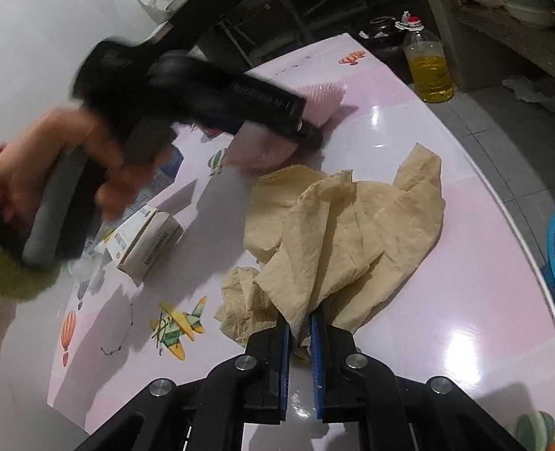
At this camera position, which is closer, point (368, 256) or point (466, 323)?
point (466, 323)

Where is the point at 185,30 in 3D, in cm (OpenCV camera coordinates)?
(-5.1, -10.6, 11.6)

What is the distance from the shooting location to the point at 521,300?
7.8cm

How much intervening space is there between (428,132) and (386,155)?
1.44 inches

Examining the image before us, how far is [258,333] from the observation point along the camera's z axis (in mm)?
94

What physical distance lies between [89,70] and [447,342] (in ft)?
0.658

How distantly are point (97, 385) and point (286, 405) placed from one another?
0.822ft

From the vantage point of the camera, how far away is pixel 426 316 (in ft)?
0.328

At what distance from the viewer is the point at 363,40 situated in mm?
959

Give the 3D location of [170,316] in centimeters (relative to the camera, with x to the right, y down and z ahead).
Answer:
(-8.3, 6.8, 19.2)

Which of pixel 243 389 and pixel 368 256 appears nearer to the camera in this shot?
pixel 243 389

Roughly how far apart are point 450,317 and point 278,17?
162.4 centimetres

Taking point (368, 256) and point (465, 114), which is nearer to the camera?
point (368, 256)

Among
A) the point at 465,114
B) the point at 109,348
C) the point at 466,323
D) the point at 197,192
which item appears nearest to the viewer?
the point at 466,323

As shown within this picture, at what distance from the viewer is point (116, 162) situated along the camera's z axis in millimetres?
137

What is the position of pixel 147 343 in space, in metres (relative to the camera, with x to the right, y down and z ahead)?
(-0.106, 0.092, 0.189)

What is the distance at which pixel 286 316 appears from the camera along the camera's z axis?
9.9 cm

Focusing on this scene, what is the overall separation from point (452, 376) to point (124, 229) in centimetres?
31.3

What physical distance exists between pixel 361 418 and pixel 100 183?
0.169 m

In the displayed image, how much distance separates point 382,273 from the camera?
11.9 centimetres

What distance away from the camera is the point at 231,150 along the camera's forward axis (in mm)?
222

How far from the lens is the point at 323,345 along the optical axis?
82 mm

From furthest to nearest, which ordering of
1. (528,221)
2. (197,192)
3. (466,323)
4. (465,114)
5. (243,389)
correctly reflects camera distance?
1. (465,114)
2. (528,221)
3. (197,192)
4. (466,323)
5. (243,389)
